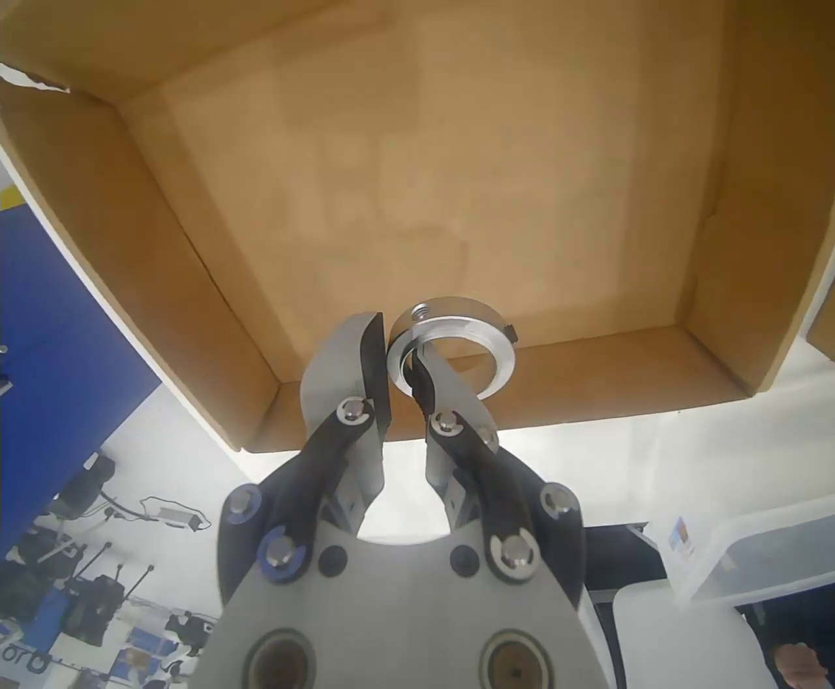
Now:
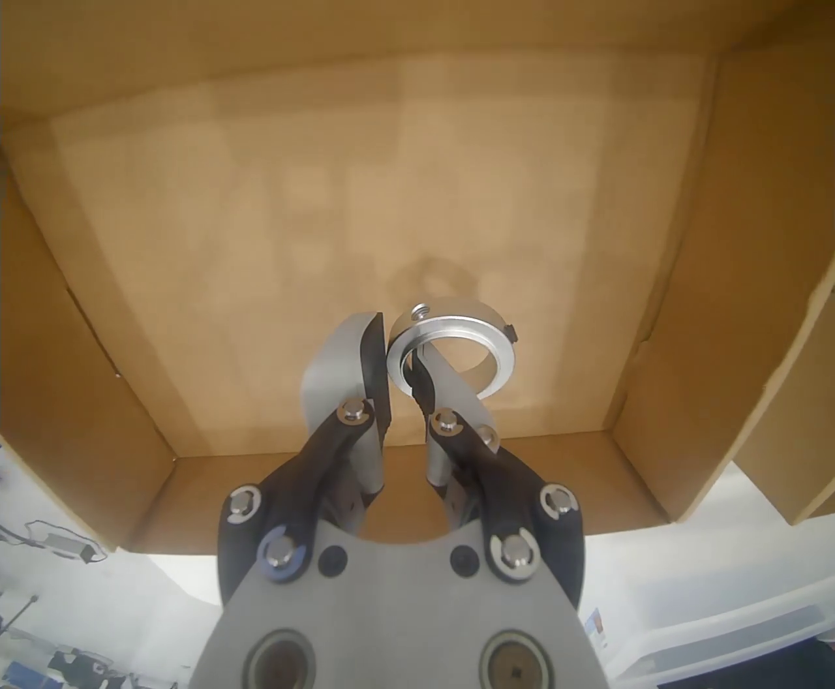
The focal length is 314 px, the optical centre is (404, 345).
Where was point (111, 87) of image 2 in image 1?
[209, 45]
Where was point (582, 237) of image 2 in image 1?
[632, 111]
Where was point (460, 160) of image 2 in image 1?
[505, 53]
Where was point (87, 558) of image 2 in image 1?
[195, 527]
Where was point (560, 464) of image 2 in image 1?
[630, 355]
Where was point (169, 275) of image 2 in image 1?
[264, 209]
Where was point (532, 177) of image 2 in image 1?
[575, 59]
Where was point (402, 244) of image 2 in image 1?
[459, 145]
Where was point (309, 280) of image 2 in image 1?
[379, 195]
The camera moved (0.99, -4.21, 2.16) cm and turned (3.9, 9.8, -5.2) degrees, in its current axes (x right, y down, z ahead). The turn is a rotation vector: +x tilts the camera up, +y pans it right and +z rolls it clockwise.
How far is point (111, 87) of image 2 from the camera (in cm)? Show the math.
Same point in image 1: (209, 45)
Lens distortion: too large to triangulate
Depth by eye ~ 10.3 cm
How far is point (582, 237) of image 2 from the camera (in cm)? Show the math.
Same point in image 1: (632, 111)
Lens distortion: too large to triangulate
Depth by eye ~ 14.2 cm
